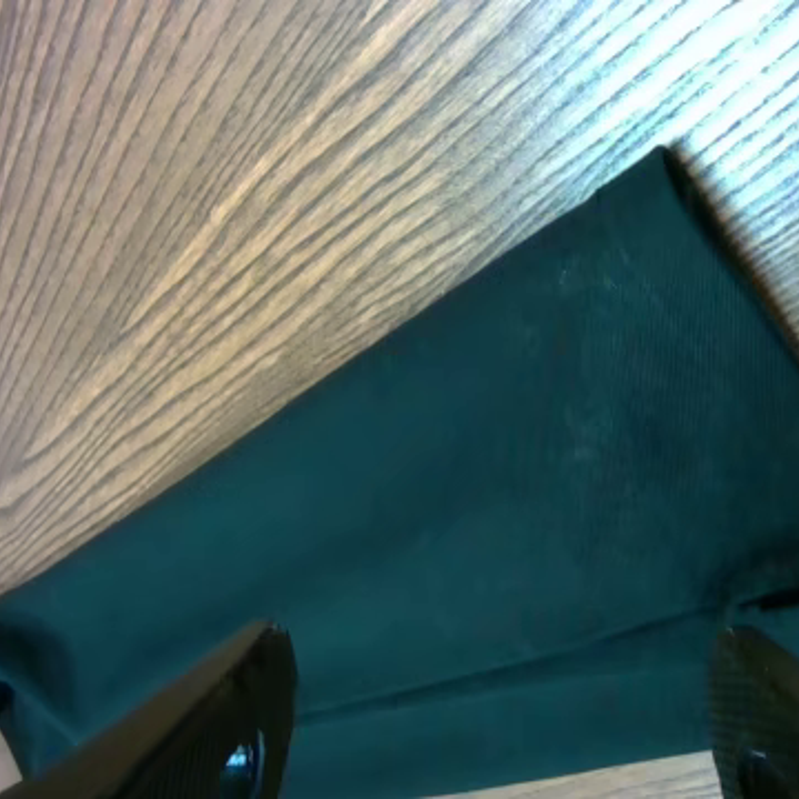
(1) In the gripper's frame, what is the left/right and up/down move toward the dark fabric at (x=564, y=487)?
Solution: 20 mm to the right; 47 mm down
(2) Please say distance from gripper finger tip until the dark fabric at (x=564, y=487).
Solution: 130 mm
